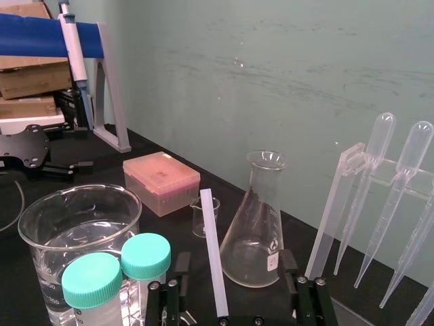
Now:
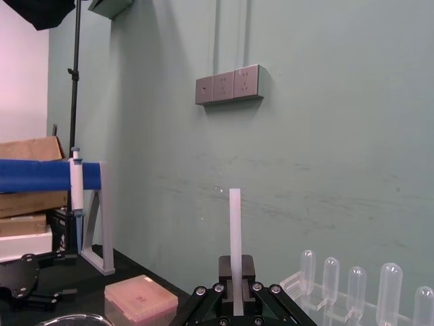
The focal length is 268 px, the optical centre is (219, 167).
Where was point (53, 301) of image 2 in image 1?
[70, 172]
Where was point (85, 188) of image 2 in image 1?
[85, 56]
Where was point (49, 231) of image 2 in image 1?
[60, 113]
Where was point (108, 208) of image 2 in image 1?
[116, 81]
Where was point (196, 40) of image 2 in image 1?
out of view
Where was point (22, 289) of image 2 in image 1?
[34, 159]
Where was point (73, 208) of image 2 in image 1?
[76, 79]
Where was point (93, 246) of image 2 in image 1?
[105, 125]
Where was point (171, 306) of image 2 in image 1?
[193, 181]
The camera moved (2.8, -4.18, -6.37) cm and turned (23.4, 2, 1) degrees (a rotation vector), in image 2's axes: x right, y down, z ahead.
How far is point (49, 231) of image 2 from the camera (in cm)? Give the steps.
Match in image 1: (60, 113)
Lens distortion: small
Without the rotation = (60, 113) rotated by (-23.4, -2, -1) degrees = (46, 227)
Shift in y = 227 − 231 = -4 px, too small to triangulate
Depth ≈ 163.4 cm
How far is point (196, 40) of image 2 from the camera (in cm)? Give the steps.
Match in image 1: out of view, so can't triangulate
Depth ≈ 97.4 cm
